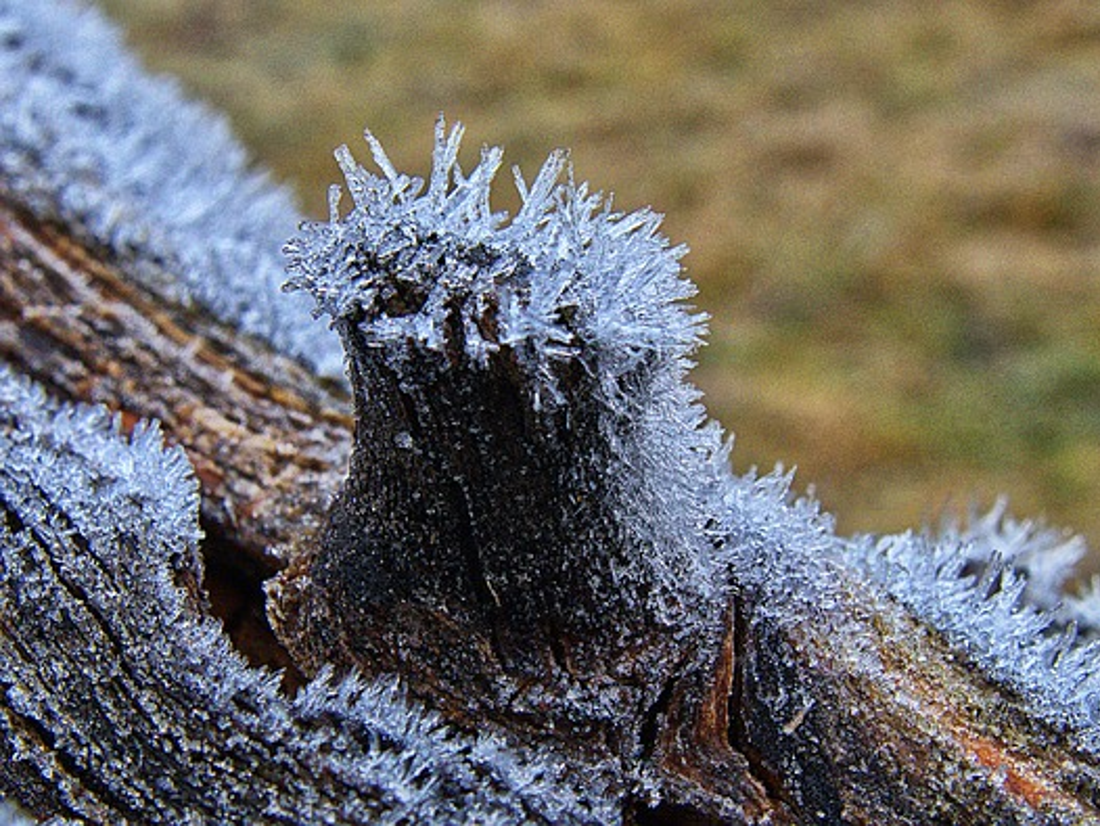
In this picture, how far from the camera is the broken branch stub? Roughly is fine. 14 cm
Depth to the spot at [176, 580], please. Roughly is fine. 15 cm
Determine whether the spot at [180, 429] or the spot at [590, 277] is closer to the camera. the spot at [590, 277]
depth from camera for the spot at [574, 369]
Roughly is fine. 13 cm
